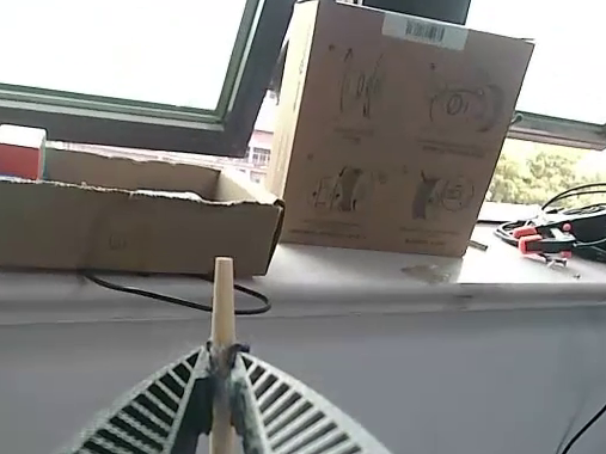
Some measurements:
How about the tall cardboard box at column 396, row 108, does it exceed 8 centimetres across? True or false?
Answer: True.
